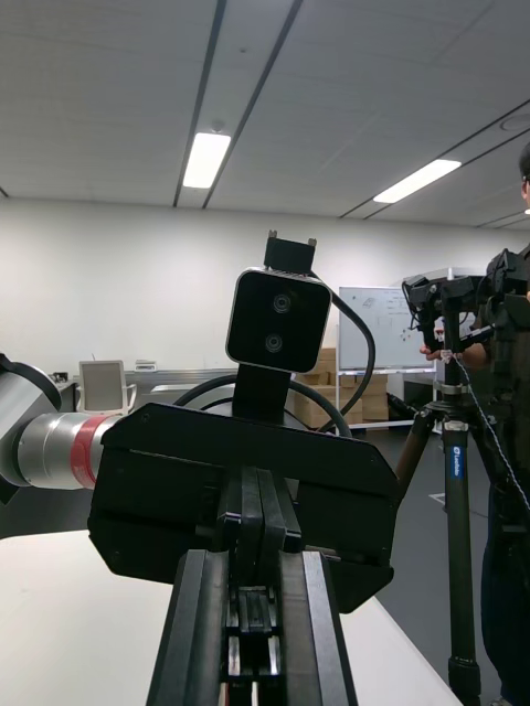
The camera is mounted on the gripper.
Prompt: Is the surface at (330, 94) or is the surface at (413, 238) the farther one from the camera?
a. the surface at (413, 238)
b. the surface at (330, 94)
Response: a. the surface at (413, 238)

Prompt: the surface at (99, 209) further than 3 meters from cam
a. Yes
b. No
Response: a. Yes

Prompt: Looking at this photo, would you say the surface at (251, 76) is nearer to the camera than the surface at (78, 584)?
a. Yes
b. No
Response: b. No

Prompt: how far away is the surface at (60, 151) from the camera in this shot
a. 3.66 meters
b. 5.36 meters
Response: a. 3.66 meters

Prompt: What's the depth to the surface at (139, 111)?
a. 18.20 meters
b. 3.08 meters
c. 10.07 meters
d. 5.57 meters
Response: b. 3.08 meters

